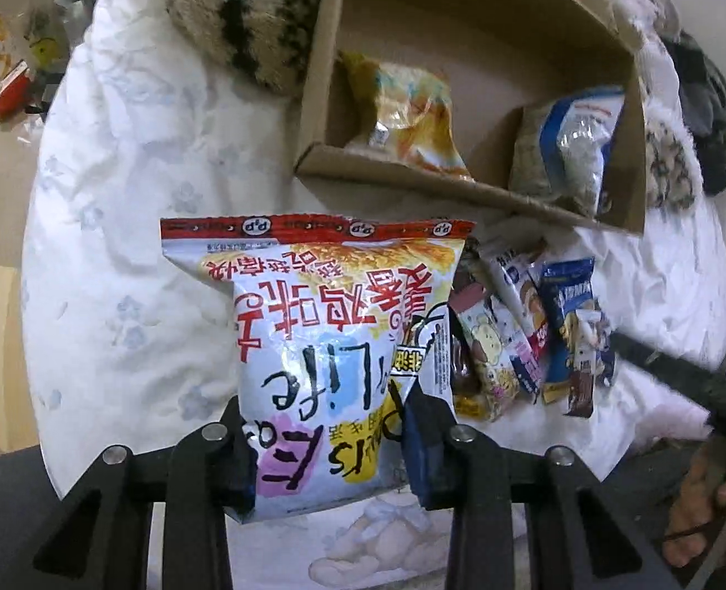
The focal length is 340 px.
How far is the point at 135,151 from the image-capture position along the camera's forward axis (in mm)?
180

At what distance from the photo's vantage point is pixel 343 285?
3.49 inches

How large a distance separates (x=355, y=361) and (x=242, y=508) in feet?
0.149

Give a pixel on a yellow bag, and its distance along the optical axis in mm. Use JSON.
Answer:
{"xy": [407, 120], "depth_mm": 194}

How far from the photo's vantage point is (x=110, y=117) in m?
0.176

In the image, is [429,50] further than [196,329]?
Yes

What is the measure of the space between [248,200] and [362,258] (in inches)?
5.37

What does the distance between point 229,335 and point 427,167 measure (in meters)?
0.161

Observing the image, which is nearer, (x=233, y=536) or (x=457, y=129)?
(x=233, y=536)

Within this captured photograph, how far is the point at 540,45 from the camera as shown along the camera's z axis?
0.768ft

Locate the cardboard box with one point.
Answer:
(446, 187)

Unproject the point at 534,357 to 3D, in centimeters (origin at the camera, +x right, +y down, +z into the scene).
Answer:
(13.1, 4.8, 23.5)

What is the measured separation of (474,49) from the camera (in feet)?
0.788

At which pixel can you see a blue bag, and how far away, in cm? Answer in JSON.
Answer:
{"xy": [579, 142], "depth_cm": 19.4}

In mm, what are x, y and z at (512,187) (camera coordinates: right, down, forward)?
(130, -91, 265)

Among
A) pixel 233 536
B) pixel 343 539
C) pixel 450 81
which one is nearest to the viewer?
pixel 233 536

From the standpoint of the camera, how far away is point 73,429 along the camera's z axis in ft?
0.466

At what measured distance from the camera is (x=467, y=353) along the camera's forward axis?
0.220 metres

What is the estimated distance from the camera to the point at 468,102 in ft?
0.817
